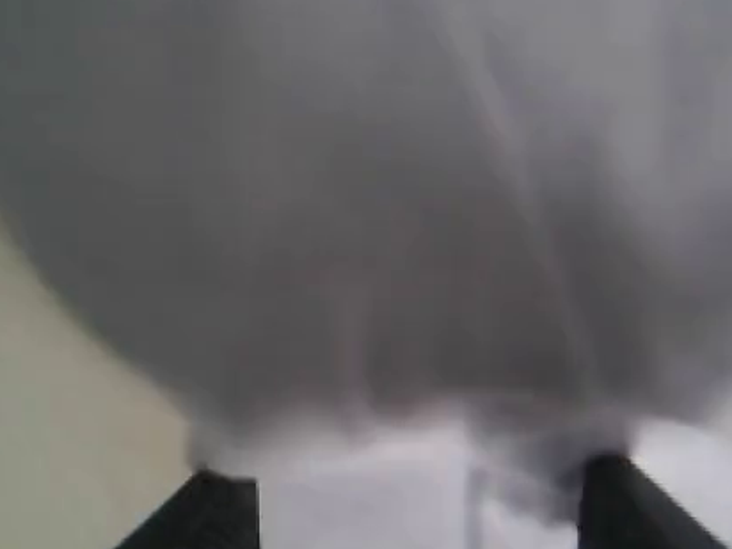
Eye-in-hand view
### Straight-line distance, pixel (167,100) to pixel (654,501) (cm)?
8.1 centimetres

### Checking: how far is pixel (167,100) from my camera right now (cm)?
12.2 centimetres

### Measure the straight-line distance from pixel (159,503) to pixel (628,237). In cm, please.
8.5 centimetres

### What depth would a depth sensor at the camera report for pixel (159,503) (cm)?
14.5 centimetres

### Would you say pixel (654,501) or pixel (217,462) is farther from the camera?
pixel (217,462)

